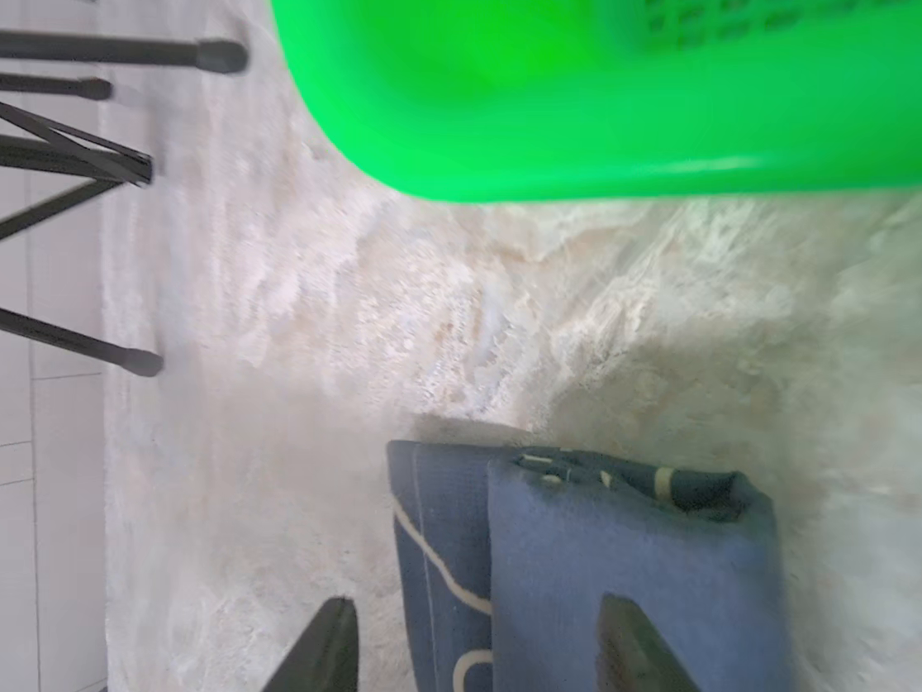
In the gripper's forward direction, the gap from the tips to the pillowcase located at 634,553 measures 4cm.
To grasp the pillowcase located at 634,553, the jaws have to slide right.
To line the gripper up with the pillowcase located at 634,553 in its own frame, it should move 4cm right and 4cm down.
